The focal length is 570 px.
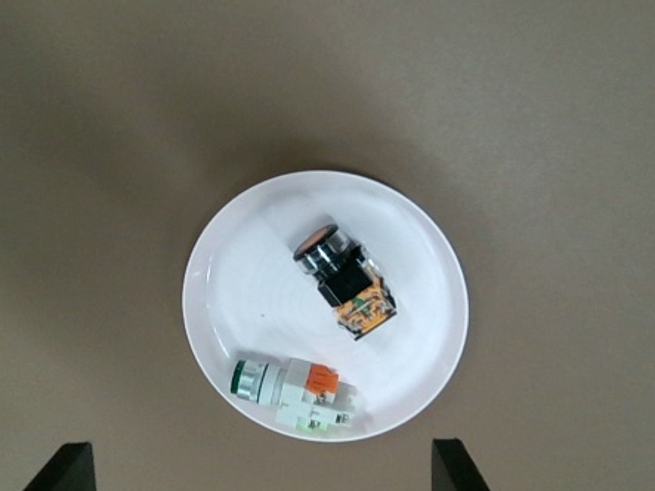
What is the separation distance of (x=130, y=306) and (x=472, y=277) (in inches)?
9.25

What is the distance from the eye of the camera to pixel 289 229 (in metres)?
0.371

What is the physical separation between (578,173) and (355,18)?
164 mm

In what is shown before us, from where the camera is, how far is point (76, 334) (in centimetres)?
40.9

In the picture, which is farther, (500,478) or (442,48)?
(500,478)

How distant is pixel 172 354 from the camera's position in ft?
1.330

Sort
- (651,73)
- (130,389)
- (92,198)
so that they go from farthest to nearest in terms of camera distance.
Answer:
1. (130,389)
2. (92,198)
3. (651,73)

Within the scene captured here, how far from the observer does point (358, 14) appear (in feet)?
1.115

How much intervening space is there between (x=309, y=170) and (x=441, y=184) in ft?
0.272

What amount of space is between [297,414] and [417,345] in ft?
0.297

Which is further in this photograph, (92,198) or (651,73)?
(92,198)

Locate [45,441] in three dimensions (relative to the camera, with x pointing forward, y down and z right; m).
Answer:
(0.434, 0.153, -0.220)

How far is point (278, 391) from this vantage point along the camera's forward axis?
374 millimetres

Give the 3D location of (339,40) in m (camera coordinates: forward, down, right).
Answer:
(0.345, -0.124, 0.007)

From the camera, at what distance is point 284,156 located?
365 mm

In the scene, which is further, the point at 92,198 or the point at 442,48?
the point at 92,198

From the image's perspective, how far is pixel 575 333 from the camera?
1.227 feet

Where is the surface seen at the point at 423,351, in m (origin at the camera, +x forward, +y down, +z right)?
(0.382, 0.070, 0.063)

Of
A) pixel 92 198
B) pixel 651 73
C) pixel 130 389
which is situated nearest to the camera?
pixel 651 73

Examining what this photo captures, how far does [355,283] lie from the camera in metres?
0.349

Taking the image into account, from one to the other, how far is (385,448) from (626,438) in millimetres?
160

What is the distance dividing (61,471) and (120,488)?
352 mm

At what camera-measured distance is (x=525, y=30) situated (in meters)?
0.334
